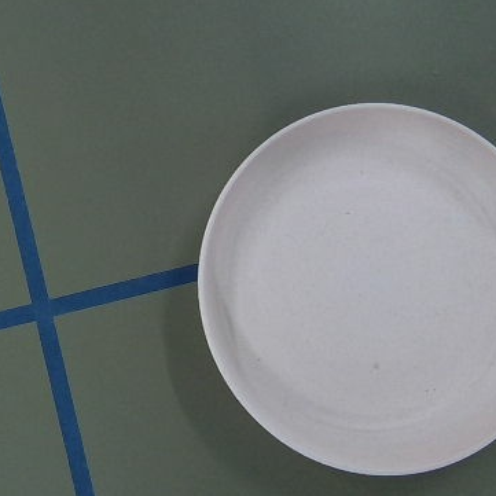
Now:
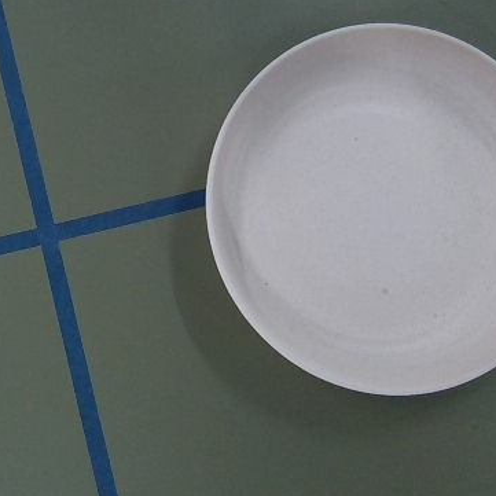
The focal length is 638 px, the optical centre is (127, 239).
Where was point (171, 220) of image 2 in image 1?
[165, 295]
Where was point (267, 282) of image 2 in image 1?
[259, 358]
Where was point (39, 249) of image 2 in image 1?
[34, 325]
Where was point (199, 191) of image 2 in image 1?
[193, 266]
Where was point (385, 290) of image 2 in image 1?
[376, 366]
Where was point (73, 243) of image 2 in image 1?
[68, 319]
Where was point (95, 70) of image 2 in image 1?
[89, 146]
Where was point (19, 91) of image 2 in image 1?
[14, 167]
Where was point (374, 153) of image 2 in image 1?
[365, 228]
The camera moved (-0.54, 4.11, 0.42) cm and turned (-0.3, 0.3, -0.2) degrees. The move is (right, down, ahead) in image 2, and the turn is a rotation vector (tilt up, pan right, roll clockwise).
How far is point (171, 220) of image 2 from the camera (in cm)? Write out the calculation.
Same point in image 1: (165, 295)
Lens distortion: small
With the camera's turn undone = (165, 295) rotated by (0.3, -0.3, 0.2) degrees = (161, 292)
Shift in y = 292 - 220 = 72 px
Pixels from centre = 292 - 239 = 53 px
Depth = (focal length * move down - pixels from centre * move ahead) / shift = (638 * 4.11 - 53 * 0.42) / 72 = (2622.18 - 22.26) / 72 = 2599.92 / 72 = 36.1 cm
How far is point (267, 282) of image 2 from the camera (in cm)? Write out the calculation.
Same point in image 1: (259, 358)
Lens distortion: small
With the camera's turn undone = (259, 358) rotated by (0.3, -0.3, 0.2) degrees = (255, 355)
Shift in y = 355 - 282 = 73 px
Pixels from centre = 355 - 239 = 116 px
Depth = (focal length * move down - pixels from centre * move ahead) / shift = (638 * 4.11 - 116 * 0.42) / 73 = (2622.18 - 48.72) / 73 = 2573.46 / 73 = 35.3 cm
